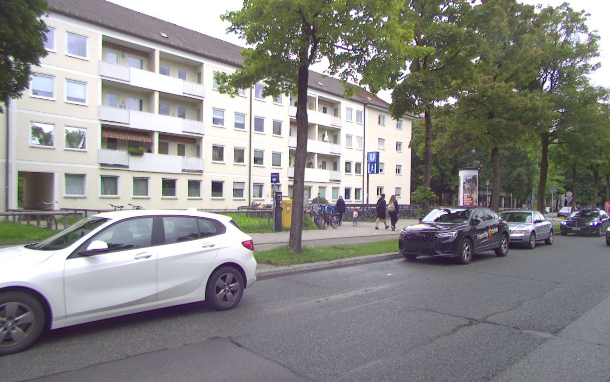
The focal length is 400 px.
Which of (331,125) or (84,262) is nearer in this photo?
(84,262)

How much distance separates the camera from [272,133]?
3716cm

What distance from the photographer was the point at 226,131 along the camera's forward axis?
110 feet

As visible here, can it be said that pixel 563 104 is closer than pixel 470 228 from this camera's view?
No

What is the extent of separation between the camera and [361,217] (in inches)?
1061

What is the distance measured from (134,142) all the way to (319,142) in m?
19.0

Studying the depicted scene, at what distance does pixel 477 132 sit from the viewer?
18.6 m

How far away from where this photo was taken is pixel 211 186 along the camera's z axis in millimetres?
32473

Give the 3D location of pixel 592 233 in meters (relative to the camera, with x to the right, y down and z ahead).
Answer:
(15.81, 2.30, 22.79)

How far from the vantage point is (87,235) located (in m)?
4.58

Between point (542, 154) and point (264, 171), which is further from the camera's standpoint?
point (264, 171)

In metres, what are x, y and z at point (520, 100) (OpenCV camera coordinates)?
(9.72, -3.90, 18.63)

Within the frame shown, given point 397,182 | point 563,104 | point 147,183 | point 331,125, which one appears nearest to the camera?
point 563,104

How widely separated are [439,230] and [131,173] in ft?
76.6

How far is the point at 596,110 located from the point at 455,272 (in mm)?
22936

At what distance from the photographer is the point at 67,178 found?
81.8 feet

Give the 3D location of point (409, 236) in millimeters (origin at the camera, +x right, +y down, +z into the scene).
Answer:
(2918, 1227, 11235)

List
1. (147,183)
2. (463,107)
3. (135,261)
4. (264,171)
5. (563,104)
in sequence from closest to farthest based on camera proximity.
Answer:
(135,261) → (463,107) → (563,104) → (147,183) → (264,171)

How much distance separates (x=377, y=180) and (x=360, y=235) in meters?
34.0

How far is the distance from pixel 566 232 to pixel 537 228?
10276 millimetres

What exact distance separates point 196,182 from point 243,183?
4.20 m

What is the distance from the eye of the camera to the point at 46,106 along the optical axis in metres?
23.8

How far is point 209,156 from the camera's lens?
32.3m
